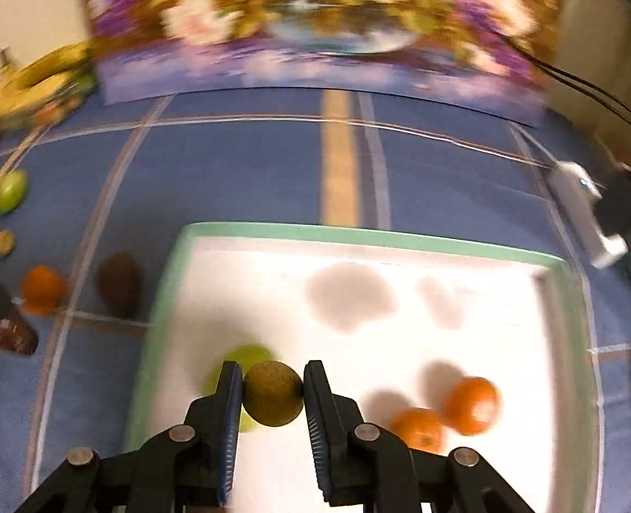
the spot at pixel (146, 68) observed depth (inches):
12.5
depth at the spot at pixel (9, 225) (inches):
9.3
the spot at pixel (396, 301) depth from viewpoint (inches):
8.4
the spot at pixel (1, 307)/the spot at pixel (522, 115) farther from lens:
spot at pixel (522, 115)
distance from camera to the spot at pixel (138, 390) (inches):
5.8
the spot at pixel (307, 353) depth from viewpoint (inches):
7.6
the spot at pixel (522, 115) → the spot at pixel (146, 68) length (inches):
18.7
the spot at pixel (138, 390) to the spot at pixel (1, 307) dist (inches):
3.5
